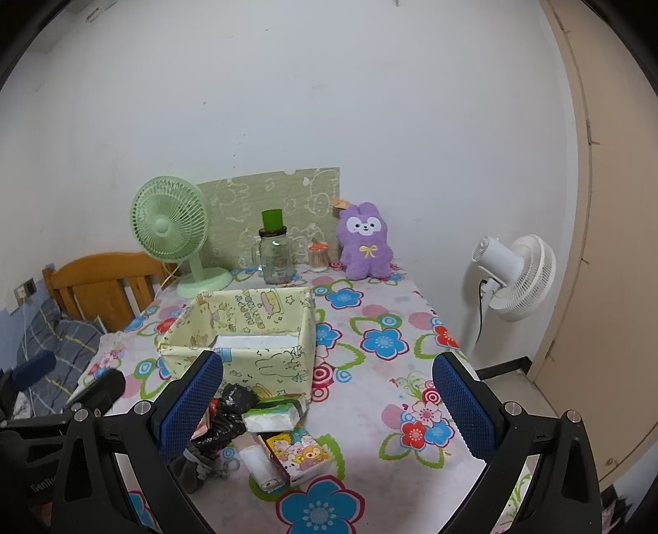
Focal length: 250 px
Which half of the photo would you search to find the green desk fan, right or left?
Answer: left
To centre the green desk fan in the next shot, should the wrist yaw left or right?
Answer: left
